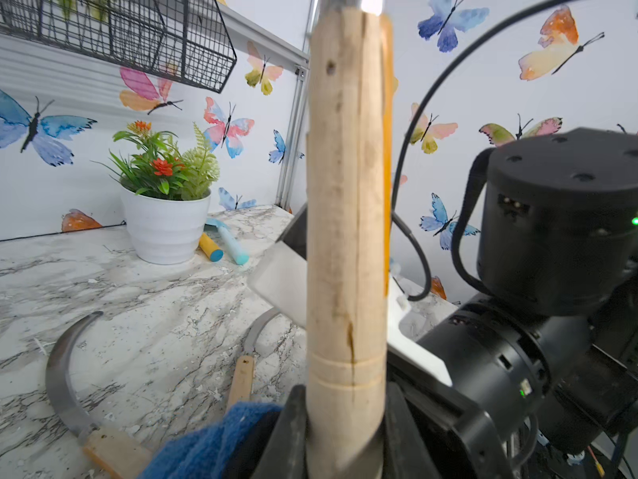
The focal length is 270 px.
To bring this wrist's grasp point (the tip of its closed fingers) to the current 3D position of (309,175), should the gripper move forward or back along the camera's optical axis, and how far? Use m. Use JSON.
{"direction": "back", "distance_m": 0.032}

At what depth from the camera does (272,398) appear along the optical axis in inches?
12.09

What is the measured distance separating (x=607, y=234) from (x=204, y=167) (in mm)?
484

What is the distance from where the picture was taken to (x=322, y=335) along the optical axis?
0.062 m

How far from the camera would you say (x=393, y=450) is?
0.062 meters

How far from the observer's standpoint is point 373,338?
0.201ft

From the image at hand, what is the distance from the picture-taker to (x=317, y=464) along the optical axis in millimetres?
66

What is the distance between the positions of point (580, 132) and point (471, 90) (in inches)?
22.14

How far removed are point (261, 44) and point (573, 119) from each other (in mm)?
650

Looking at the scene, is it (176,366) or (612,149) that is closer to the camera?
(612,149)

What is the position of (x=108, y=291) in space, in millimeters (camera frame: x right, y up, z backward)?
(-286, -68, -384)

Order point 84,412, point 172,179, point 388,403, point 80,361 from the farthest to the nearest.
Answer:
point 172,179 > point 80,361 > point 84,412 > point 388,403

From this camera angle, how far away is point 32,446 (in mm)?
226

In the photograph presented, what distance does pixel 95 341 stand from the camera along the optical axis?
0.318 metres

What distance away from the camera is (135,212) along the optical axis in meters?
0.415

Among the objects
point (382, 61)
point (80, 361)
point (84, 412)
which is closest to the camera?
point (382, 61)

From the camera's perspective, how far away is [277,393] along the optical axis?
31.4 cm

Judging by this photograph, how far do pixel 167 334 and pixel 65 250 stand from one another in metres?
0.241

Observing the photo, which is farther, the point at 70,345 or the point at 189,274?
the point at 189,274

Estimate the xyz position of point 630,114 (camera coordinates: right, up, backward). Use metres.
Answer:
(0.533, 0.200, -0.429)

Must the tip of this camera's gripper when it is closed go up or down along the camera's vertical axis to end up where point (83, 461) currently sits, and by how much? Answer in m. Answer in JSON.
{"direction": "down", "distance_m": 0.115}

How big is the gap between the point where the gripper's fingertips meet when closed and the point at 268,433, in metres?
0.027

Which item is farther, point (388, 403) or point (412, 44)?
point (412, 44)

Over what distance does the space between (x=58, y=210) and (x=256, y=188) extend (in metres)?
0.426

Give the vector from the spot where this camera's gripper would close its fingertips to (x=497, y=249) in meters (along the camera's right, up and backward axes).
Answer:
(0.069, 0.048, -0.014)

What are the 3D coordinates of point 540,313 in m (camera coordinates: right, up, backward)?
(0.090, -0.028, -0.103)

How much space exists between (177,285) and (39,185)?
27.5 cm
